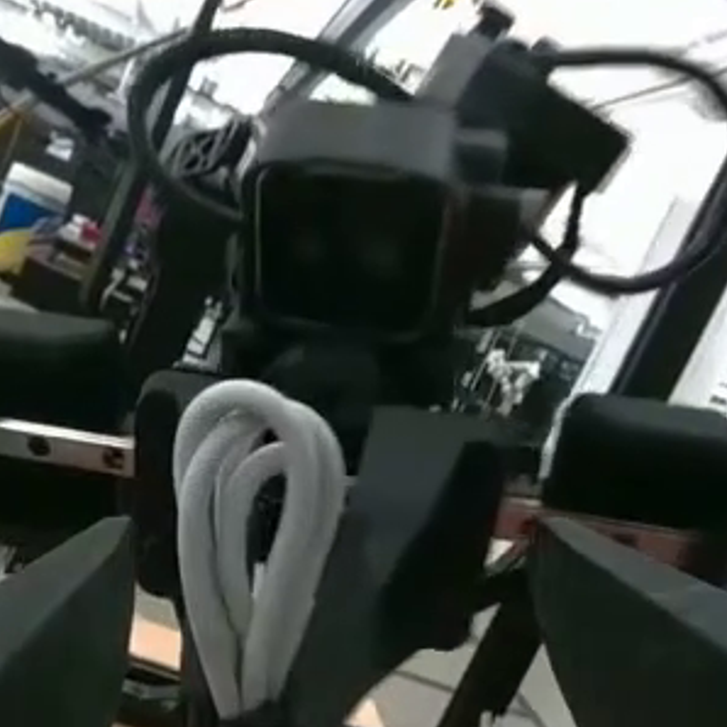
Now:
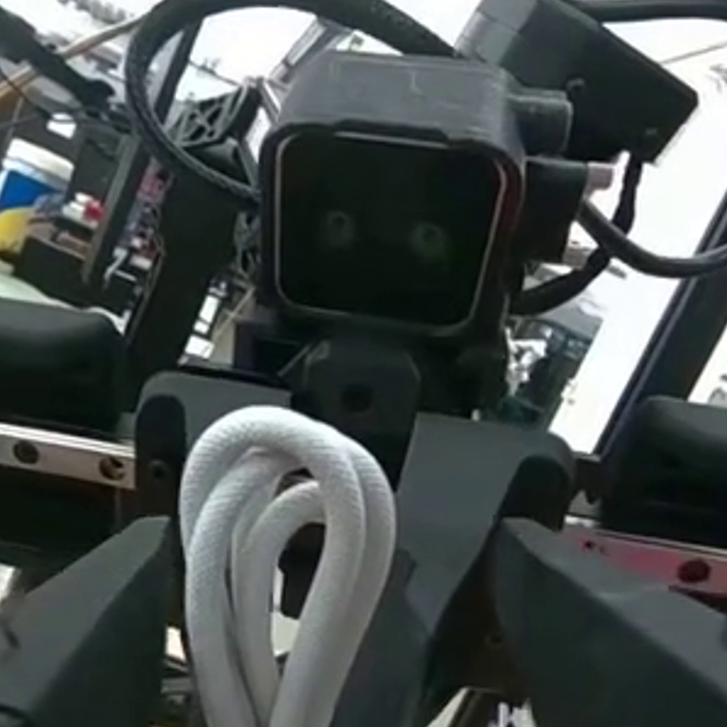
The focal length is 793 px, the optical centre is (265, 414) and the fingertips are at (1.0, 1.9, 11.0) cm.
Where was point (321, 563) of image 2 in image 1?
[285, 509]
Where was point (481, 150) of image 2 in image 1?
[428, 182]
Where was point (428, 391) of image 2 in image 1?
[388, 389]
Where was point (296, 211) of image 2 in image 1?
[273, 233]
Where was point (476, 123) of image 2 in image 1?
[424, 160]
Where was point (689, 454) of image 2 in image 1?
[611, 441]
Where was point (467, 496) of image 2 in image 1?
[416, 473]
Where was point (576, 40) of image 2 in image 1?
[520, 86]
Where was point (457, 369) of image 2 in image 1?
[415, 370]
